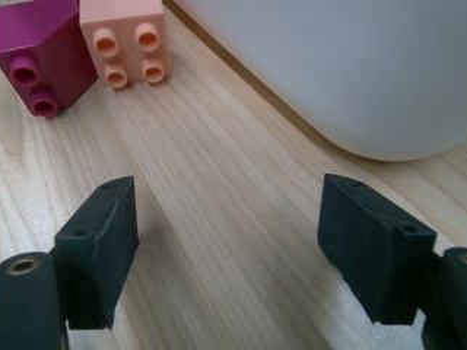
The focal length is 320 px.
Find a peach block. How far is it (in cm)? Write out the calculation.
Location: (126, 40)
Opposite edges: (87, 45), (167, 37)
Apparent span = sqrt((167 - 87)^2 + (45 - 37)^2) = 80 px
True span: about 3.1 cm
Depth = focal length * true span / apparent span = 320 * 3.1 / 80 = 12.4 cm
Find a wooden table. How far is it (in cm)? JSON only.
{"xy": [222, 168], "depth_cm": 12.1}
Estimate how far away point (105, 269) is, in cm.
6.3
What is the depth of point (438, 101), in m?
0.086
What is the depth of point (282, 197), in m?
0.115
